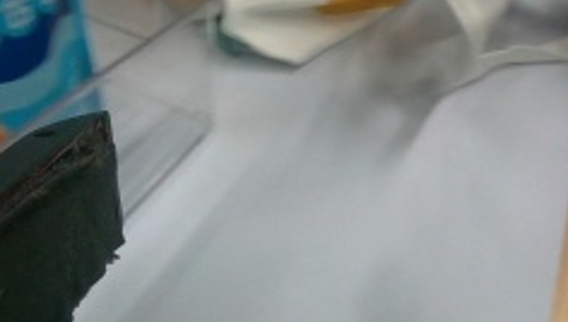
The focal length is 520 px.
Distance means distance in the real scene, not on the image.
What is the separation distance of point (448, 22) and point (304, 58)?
0.127 meters

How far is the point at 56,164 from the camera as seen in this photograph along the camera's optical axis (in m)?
0.075

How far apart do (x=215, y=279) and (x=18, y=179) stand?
157mm

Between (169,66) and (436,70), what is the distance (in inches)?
7.21

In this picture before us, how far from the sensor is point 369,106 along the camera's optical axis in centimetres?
29.8

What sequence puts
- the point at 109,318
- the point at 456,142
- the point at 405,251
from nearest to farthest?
the point at 109,318
the point at 405,251
the point at 456,142

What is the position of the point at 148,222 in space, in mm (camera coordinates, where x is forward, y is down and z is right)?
(236, 26, -59)

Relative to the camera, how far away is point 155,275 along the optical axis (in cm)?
21.8

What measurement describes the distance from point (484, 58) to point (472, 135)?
67 mm

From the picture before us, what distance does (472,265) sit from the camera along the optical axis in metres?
0.230

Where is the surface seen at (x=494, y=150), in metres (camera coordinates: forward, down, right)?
(0.280, -0.006, 0.116)

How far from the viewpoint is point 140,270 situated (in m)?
0.220

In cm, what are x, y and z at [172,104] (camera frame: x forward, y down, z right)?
(23.2, -2.5, -4.9)

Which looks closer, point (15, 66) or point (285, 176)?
point (15, 66)

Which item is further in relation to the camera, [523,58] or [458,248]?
[523,58]

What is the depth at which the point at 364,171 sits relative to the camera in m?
0.263

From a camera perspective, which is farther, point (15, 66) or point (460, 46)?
point (460, 46)

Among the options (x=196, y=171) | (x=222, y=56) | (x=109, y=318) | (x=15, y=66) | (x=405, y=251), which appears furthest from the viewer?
(x=222, y=56)

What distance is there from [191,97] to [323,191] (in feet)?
0.252

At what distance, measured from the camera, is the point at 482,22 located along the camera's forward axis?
21.3cm

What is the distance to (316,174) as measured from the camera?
0.855 feet

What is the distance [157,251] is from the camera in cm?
22.6

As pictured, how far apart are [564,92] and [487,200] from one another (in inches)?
4.76
